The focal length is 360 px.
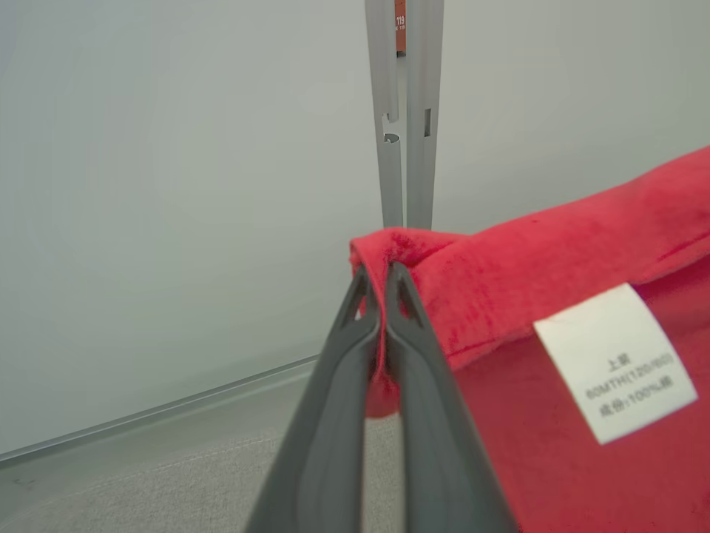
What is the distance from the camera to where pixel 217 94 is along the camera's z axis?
0.361m

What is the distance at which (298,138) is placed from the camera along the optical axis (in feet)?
1.343

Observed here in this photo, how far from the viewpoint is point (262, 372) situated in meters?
0.678

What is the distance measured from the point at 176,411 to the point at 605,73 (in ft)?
2.618

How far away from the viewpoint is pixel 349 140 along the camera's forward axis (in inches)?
16.68

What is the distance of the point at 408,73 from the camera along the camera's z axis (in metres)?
0.386

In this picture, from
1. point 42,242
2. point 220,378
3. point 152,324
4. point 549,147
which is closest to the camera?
point 42,242

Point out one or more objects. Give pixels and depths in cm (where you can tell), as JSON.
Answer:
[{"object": "garment", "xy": [637, 236]}, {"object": "grey upright post", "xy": [420, 87], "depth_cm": 39.9}]

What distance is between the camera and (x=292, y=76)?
1.196 ft

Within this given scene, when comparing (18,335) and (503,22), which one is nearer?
(503,22)

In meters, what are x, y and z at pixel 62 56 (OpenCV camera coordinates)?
(-0.259, -0.186, 0.310)

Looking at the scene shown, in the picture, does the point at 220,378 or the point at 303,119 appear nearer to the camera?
the point at 303,119

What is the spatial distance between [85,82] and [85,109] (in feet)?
0.087

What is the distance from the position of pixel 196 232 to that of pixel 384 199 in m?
0.249

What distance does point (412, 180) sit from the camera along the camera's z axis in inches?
18.98

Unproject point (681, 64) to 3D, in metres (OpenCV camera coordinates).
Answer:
(0.442, -0.274, 0.440)

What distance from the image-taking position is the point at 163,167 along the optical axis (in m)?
0.397

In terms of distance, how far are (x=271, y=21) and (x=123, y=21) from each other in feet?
0.419
